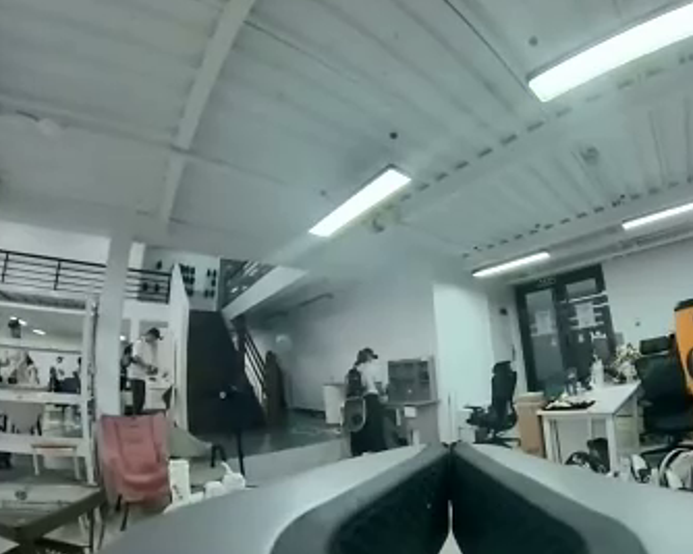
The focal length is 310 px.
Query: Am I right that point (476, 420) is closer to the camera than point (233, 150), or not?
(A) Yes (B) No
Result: B
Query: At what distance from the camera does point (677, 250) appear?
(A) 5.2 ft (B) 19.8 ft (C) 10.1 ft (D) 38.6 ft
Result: C
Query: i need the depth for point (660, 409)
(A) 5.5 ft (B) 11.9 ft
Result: A
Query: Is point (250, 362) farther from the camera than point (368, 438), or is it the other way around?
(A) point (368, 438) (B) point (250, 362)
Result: B
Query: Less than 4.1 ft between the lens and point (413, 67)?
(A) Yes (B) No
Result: B
